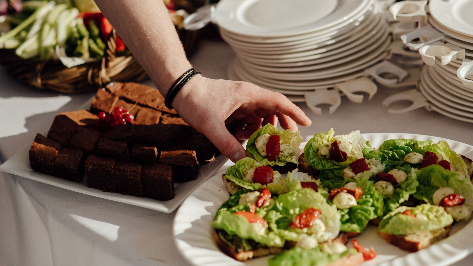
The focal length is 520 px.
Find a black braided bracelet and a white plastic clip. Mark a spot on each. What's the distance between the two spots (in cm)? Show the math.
Black braided bracelet: pixel (178, 86), depth ~ 70.4 cm
White plastic clip: pixel (408, 97), depth ~ 77.1 cm
Difference in the image plane ~ 33.4 cm
Depth difference = 77.1 - 70.4 = 6.7 cm
Straight-line distance = sqrt(difference in the image plane**2 + depth difference**2) = sqrt(33.4**2 + 6.7**2) = 34.1 cm
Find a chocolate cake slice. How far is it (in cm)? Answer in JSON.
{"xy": [43, 154], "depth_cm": 70.5}
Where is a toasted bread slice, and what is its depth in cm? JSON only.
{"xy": [416, 239], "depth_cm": 52.7}
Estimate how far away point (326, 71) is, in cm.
78.8
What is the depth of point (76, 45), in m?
0.956
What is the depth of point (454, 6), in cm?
72.8
